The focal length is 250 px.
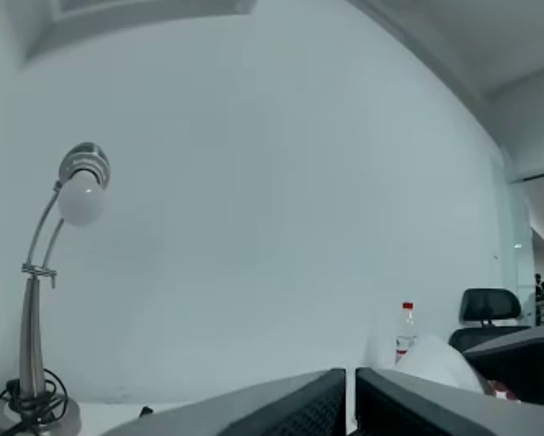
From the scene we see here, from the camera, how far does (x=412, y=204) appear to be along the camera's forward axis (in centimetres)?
88.3

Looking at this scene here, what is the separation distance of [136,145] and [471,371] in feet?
2.28

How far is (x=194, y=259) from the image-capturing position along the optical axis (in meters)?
0.56

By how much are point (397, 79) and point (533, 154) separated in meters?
2.05

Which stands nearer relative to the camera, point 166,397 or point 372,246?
point 166,397

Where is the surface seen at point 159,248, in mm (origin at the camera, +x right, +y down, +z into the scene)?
(-241, 60, 536)

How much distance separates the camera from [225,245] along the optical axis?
0.59 m

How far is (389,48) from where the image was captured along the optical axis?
108.0cm

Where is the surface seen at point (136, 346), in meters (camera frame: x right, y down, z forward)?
(-0.292, 0.250, 0.471)

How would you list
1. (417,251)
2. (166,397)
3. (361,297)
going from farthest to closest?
(417,251) > (361,297) > (166,397)

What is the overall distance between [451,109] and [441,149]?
47.3 centimetres

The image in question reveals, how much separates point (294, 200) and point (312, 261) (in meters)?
0.17

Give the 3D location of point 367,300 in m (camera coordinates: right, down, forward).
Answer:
(0.290, 0.259, 0.700)

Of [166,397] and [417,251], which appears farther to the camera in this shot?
[417,251]

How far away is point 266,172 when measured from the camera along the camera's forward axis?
0.67m

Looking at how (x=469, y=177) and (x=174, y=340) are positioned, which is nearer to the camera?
(x=174, y=340)

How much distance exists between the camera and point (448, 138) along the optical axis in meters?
1.15

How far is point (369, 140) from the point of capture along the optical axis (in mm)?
853

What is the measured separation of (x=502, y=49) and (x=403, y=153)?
2324 mm

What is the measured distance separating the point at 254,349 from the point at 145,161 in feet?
1.62

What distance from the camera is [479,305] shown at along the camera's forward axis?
2.972 ft

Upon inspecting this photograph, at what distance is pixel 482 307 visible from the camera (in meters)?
0.90

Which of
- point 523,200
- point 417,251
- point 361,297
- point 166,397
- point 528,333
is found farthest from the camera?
point 523,200
